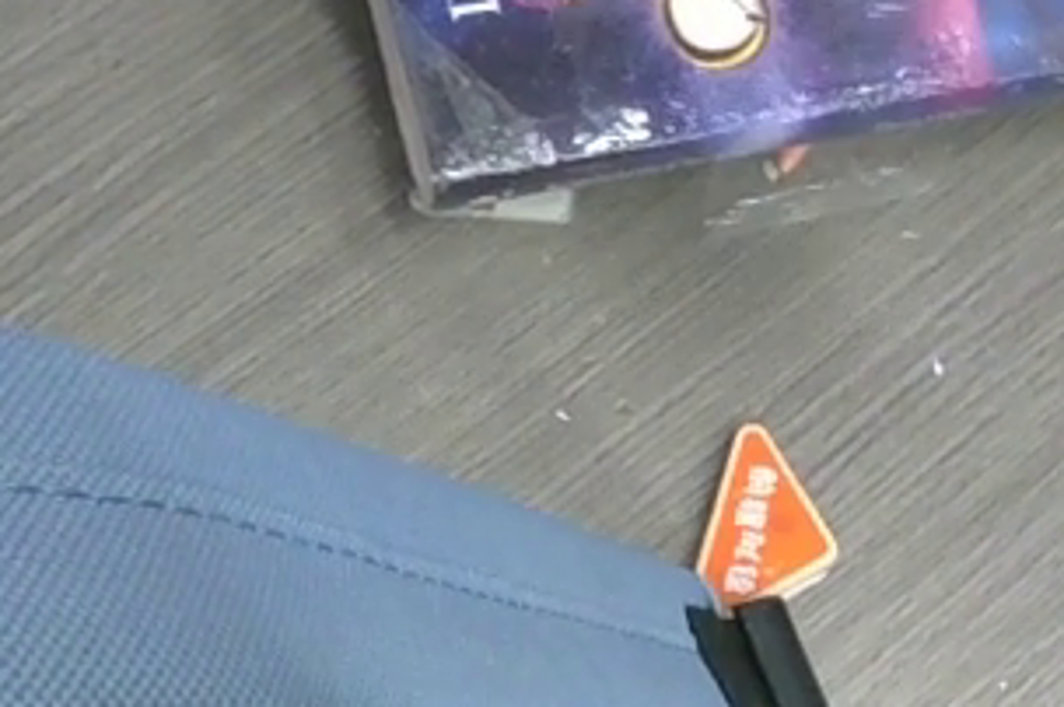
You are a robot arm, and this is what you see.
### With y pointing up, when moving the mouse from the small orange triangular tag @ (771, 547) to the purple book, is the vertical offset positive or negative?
Positive.

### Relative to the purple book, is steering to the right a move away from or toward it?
Toward.

